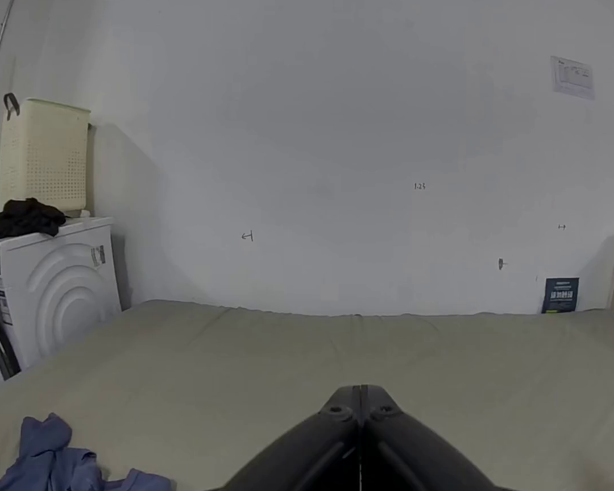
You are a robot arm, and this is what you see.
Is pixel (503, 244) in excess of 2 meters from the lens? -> no
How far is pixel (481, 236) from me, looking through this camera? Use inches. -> about 42.5 inches
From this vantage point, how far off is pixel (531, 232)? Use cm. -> about 103.5 centimeters
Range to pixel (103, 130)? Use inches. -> about 51.3 inches
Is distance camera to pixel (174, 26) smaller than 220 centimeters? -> yes
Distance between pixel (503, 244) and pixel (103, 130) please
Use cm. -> about 182.1 centimeters
